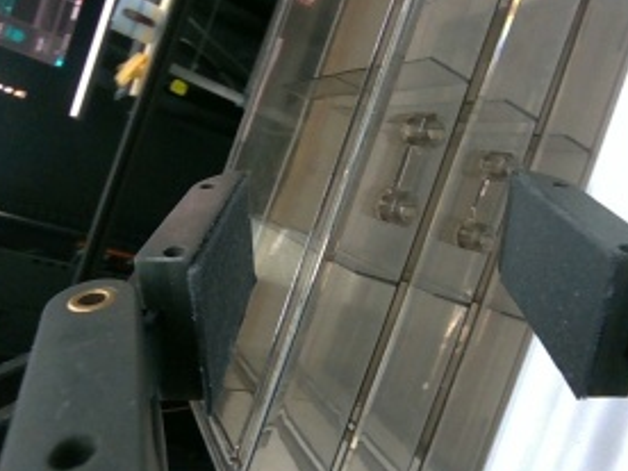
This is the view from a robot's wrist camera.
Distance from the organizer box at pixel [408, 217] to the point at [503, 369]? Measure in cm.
8.3 cm
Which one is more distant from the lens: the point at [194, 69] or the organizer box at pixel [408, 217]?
the point at [194, 69]
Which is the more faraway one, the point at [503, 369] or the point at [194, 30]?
the point at [194, 30]
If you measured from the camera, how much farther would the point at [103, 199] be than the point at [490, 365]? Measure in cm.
77.6 cm
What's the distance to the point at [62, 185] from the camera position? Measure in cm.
140.1 cm
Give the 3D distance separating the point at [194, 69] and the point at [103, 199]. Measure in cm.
71.4 cm
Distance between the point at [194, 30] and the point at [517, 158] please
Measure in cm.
152.9 cm
